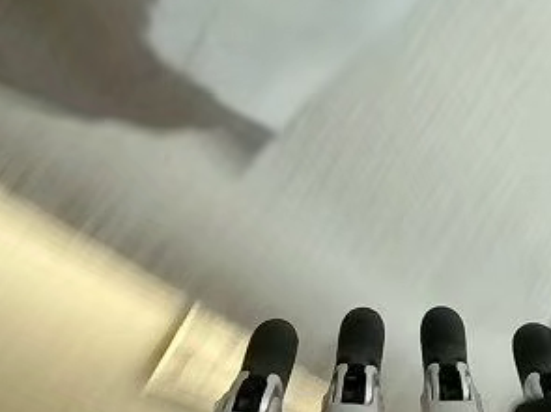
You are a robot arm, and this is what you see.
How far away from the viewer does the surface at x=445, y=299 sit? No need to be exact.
Approx. 0.36 m
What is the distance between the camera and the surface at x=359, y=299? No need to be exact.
Approx. 0.36 m
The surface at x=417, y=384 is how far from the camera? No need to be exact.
Approx. 0.44 m
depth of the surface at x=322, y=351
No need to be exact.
Approx. 0.41 m
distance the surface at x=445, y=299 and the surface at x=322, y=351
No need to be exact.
Approx. 0.10 m
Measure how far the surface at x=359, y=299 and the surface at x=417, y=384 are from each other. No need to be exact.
Approx. 0.12 m
